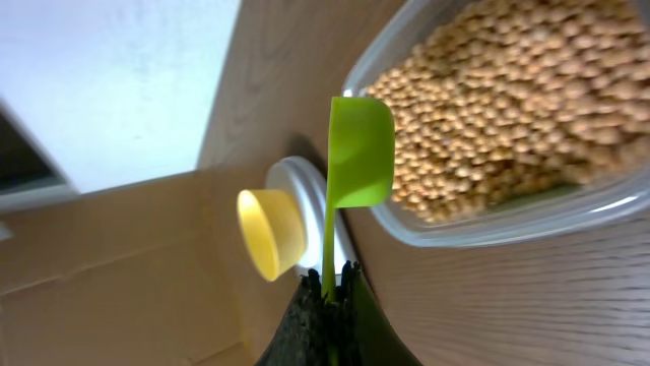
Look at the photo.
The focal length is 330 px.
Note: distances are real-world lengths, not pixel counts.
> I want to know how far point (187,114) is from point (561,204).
I get 31 inches.
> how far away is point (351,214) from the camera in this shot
Roughly 15 inches.
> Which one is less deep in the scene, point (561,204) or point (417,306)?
Point (561,204), I think.
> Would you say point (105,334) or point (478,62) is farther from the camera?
Point (105,334) is the more distant one.
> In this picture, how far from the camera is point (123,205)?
Estimated at 41 inches.
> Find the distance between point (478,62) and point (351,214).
Close to 9 inches.
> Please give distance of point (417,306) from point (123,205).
Straight line: 40 inches.
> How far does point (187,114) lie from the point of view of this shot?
Roughly 31 inches.
